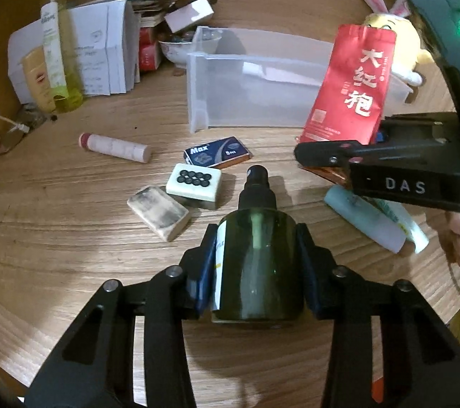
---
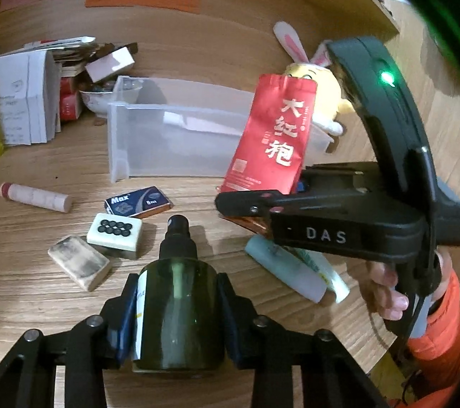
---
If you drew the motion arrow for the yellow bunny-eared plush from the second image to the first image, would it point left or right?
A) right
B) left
A
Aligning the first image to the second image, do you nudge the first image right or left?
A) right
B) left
B
